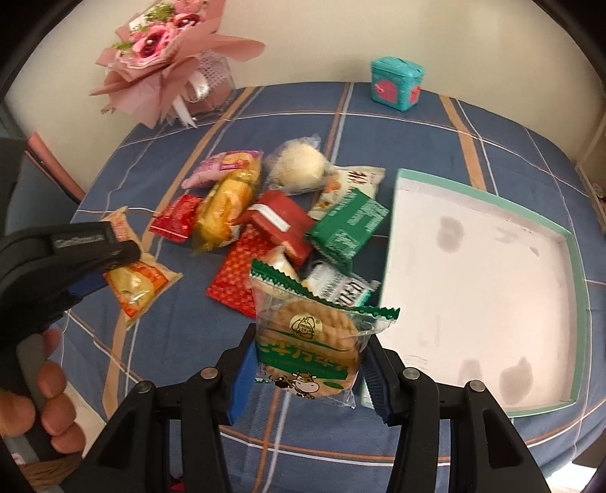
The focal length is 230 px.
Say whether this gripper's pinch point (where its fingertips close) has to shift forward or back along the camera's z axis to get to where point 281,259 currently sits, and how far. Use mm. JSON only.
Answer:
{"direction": "forward", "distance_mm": 64}

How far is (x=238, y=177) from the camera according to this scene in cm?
23.2

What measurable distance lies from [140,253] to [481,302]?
0.32 meters

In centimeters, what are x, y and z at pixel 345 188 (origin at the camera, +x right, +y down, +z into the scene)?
(4.0, -8.4, 23.5)

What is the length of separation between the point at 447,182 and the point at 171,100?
45.1 cm

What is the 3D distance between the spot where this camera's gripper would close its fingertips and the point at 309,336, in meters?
0.04

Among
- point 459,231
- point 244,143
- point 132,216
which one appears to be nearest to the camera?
point 459,231

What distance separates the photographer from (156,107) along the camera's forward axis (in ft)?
0.91

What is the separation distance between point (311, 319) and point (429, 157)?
0.31 m

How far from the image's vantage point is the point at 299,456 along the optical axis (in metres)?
0.14

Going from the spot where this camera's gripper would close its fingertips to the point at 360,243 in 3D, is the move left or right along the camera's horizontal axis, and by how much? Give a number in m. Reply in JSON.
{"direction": "right", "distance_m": 0.043}

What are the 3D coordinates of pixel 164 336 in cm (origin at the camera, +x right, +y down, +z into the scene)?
(-13.8, 6.6, 18.8)

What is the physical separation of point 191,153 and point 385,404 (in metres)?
0.39

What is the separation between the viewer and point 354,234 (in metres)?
0.19

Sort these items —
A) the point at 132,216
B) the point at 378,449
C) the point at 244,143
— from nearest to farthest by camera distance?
1. the point at 378,449
2. the point at 132,216
3. the point at 244,143

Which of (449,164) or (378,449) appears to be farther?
(449,164)

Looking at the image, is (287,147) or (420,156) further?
(420,156)

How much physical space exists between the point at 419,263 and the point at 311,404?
0.16m

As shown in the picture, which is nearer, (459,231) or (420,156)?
(459,231)

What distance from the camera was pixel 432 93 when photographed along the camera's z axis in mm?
347

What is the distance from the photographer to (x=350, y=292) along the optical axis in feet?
0.59

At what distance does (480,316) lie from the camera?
0.18m

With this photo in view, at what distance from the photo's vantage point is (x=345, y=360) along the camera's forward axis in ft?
0.31

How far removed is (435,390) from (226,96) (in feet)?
1.90

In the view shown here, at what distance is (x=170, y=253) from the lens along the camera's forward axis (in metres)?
0.23

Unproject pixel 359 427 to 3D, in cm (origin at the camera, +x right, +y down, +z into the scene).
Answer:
(4.1, 12.6, 14.9)

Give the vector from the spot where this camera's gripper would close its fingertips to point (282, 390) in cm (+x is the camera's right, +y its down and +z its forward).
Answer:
(-2.1, 6.2, 3.8)
